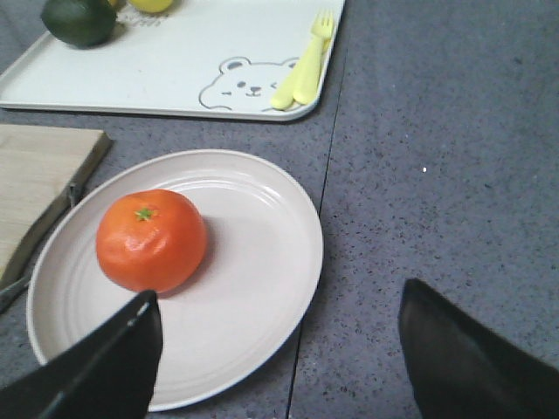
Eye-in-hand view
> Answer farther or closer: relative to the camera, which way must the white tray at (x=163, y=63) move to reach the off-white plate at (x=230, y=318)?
closer
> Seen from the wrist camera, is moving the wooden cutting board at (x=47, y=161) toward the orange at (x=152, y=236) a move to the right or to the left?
right
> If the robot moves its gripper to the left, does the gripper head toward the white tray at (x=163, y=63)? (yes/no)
Yes.
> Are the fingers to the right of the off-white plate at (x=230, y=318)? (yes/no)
Yes.
